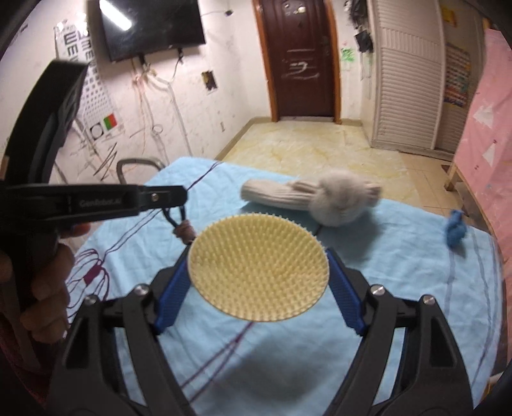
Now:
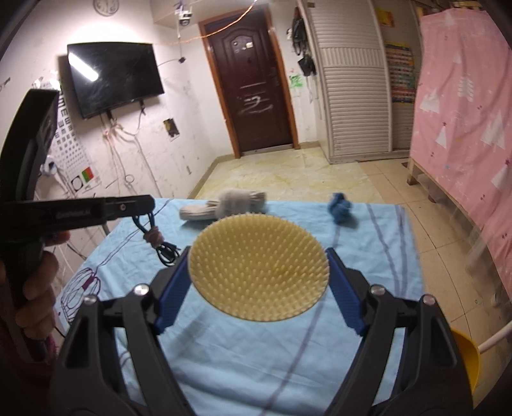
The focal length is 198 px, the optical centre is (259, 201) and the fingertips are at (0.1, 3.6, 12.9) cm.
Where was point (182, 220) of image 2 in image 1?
[242, 200]
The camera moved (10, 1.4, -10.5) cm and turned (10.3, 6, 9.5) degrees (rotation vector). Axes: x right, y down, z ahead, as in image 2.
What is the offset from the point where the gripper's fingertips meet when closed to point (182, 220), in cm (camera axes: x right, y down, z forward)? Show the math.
Match in image 1: (242, 200)
Lens distortion: too large to triangulate
Depth: about 35.4 cm
Right of the camera: about -14.6 cm
Down from the camera: about 3.5 cm
Offset = (right, down, depth) - fingertips = (-14.6, 3.5, 35.4) - (0.1, 3.6, 12.9) = (-14.7, -0.1, 22.5) cm
Would closing now pinch that exact spot? no
